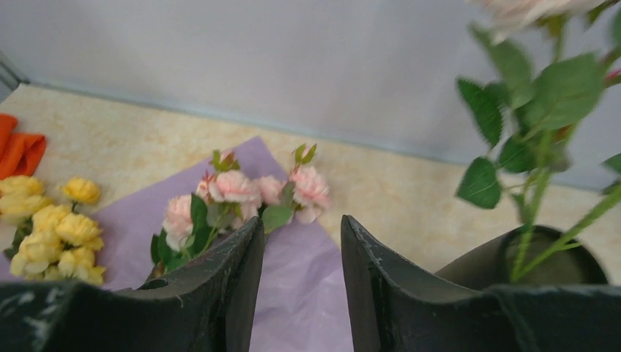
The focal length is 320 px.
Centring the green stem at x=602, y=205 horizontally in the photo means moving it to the left.
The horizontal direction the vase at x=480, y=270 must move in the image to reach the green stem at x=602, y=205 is right.
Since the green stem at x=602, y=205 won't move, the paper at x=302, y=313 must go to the right in the image to meet it.
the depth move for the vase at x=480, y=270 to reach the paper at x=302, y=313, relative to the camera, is farther
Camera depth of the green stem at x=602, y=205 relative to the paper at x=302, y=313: closer.
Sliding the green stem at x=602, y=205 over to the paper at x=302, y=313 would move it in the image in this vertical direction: down.
